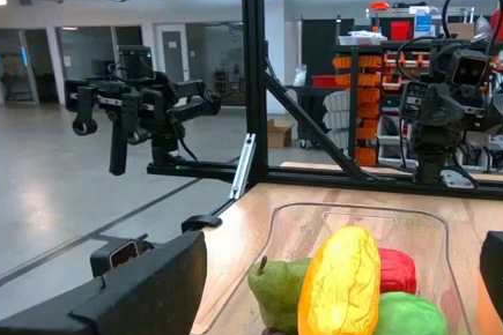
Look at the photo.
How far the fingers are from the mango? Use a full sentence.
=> The mango sits 13.1 cm from the gripper's fingertips.
